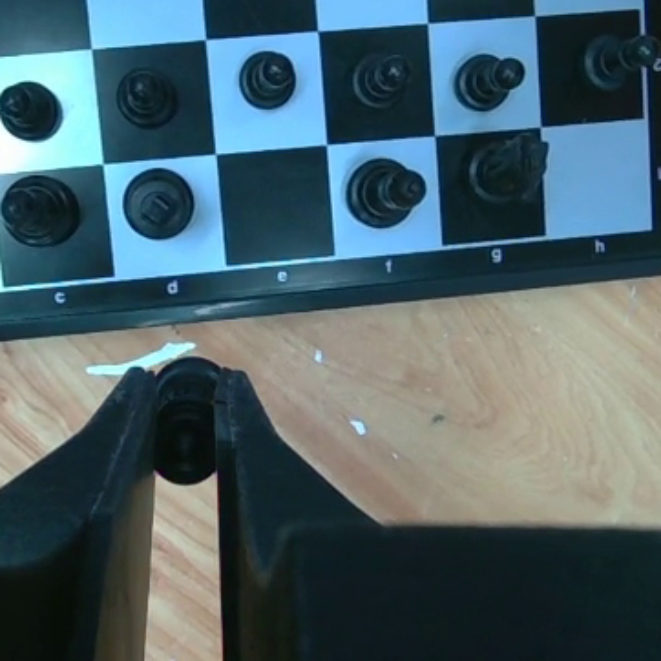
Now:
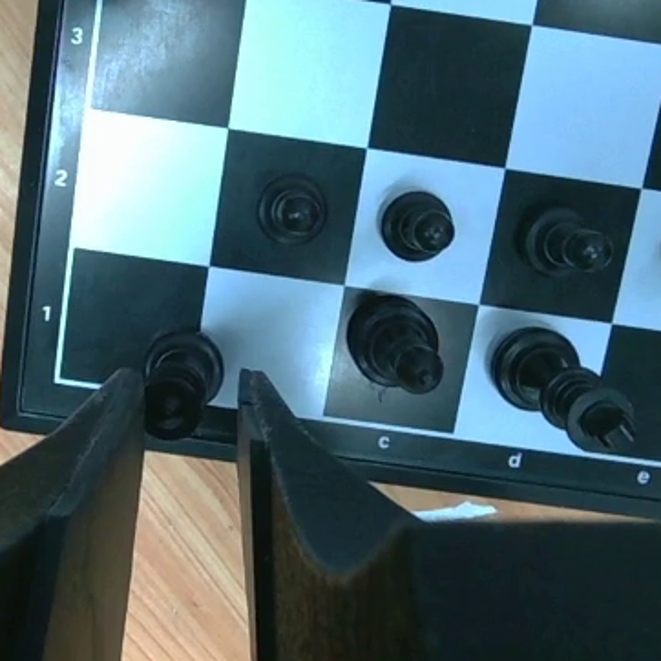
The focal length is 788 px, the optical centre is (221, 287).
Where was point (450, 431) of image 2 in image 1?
[111, 275]
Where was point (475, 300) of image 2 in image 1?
[99, 161]
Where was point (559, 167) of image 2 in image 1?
[135, 38]
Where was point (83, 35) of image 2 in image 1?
out of view
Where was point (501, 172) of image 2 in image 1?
[89, 53]
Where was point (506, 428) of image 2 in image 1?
[155, 260]
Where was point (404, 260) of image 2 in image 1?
[30, 142]
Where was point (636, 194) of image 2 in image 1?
[203, 45]
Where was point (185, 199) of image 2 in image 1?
out of view
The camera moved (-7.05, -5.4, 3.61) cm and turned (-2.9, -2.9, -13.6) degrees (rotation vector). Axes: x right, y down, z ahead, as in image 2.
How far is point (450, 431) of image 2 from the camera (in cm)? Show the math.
Same point in image 1: (111, 275)
Lens distortion: small
Without the rotation = (111, 275) rotated by (2.9, 2.9, 13.6) degrees = (161, 215)
Disparity in x = 161 − 450 = -289 px
Pixels from centre = 161 − 221 = -60 px
Depth = (focal length × move right − pixels from centre × move ahead) ÷ disparity = (788 × (-7.05) − (-60) × 3.61) ÷ (-289) = (-5555.4 − (-216.6)) ÷ (-289) = -5338.8 ÷ (-289) = 18.5 cm
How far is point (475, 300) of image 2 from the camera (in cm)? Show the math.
Same point in image 1: (99, 161)
Lens distortion: small
Without the rotation = (99, 161) rotated by (2.9, 2.9, 13.6) degrees = (176, 100)
Disparity in x = 176 − 475 = -299 px
Pixels from centre = 176 − 221 = -45 px
Depth = (focal length × move right − pixels from centre × move ahead) ÷ disparity = (788 × (-7.05) − (-45) × 3.61) ÷ (-299) = (-5555.4 − (-162.45)) ÷ (-299) = -5392.95 ÷ (-299) = 18.0 cm
